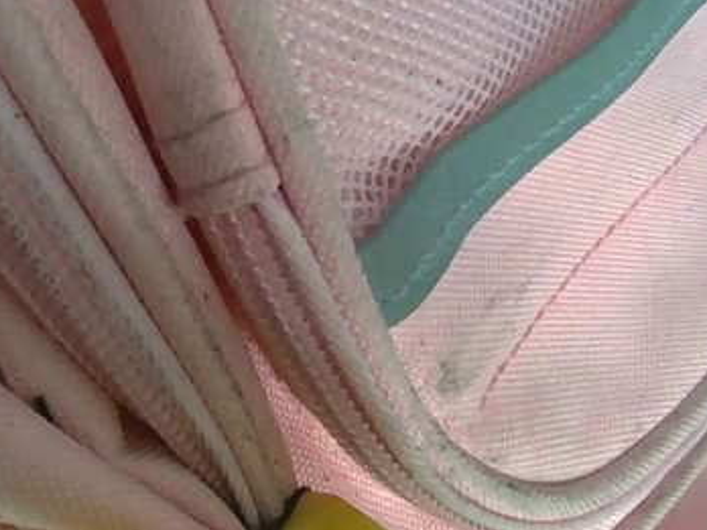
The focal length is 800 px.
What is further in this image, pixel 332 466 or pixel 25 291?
pixel 332 466

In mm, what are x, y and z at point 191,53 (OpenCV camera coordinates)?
(-15, -19, 72)

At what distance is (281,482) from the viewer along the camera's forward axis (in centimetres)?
8.8

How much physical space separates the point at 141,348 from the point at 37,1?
3.3 cm

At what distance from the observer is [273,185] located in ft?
0.257

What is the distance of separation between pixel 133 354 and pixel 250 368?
0.049 feet

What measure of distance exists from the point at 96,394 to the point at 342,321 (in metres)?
0.027

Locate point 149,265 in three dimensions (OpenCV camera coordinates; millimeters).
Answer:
(-19, 0, 74)

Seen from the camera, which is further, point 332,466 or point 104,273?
point 332,466

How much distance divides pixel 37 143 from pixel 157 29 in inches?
0.60

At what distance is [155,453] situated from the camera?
0.260 feet

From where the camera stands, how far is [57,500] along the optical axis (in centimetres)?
7.2

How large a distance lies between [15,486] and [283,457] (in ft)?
0.098

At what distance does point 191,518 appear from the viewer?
7.9 centimetres

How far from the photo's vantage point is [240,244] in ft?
0.261

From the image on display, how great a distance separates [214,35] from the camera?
0.238 ft

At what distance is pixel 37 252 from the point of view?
69mm

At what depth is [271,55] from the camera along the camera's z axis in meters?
0.076

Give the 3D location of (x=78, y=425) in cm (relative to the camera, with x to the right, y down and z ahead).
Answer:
(-2.7, 1.6, 7.5)
